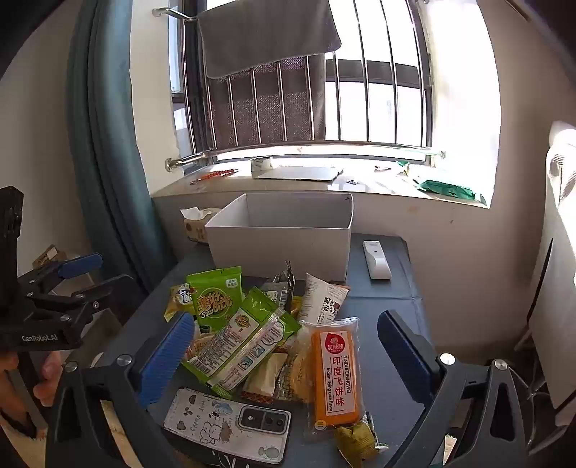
Operator: For this photo, is the white remote at <376, 259> or the orange packet at <334, 371> closer to the camera?
Robot: The orange packet
Operator: i need the depth for the surface at <138, 123>
Robot: 619 mm
Operator: Between the surface at <296, 129> and the surface at <292, 378>, which is at greater depth?
Robot: The surface at <296, 129>
Operator: I need to know which is nearer the camera, the surface at <163, 133> or the surface at <218, 141>.
Robot: The surface at <163, 133>
Operator: Could you estimate how far the surface at <196, 377> is from the camera?
Robot: 267 mm
